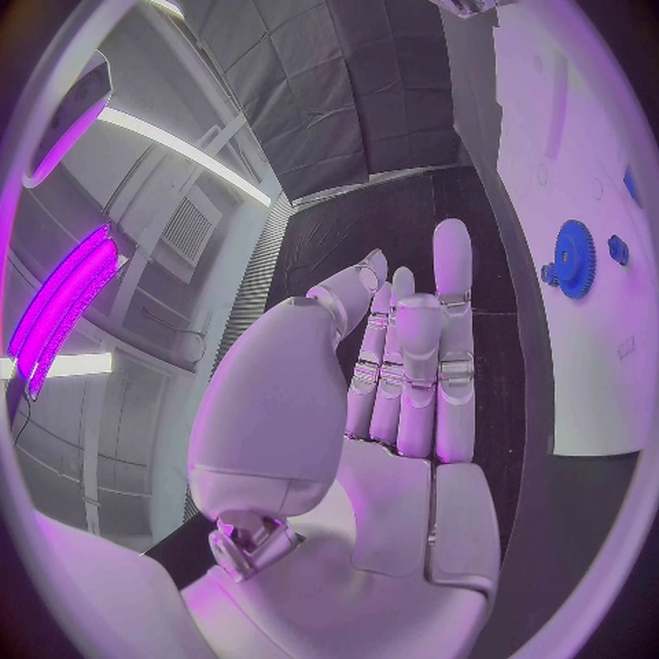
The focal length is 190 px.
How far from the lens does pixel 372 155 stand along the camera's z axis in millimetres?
995

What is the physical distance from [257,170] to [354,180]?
6.323 ft

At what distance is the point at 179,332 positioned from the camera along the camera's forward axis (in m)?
1.466

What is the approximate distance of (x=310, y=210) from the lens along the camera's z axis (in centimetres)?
131.9

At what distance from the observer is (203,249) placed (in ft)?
5.173

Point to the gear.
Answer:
[573,258]

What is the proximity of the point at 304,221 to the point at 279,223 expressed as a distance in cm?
32.8

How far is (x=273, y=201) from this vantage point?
1703 millimetres

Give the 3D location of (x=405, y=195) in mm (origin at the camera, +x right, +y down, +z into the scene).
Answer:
(430, -639, 939)

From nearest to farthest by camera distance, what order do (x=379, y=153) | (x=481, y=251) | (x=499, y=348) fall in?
(x=499, y=348) < (x=481, y=251) < (x=379, y=153)

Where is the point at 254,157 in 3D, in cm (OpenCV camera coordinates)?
(-115.2, -205.8, 215.6)

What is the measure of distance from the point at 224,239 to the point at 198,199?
1.509 feet

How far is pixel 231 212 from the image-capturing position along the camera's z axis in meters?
1.883

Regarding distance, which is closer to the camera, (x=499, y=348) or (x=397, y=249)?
(x=499, y=348)

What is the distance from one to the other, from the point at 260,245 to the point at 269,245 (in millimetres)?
148

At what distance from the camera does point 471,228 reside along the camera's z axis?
27.73 inches

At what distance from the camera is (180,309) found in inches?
57.07

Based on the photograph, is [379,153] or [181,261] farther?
[181,261]
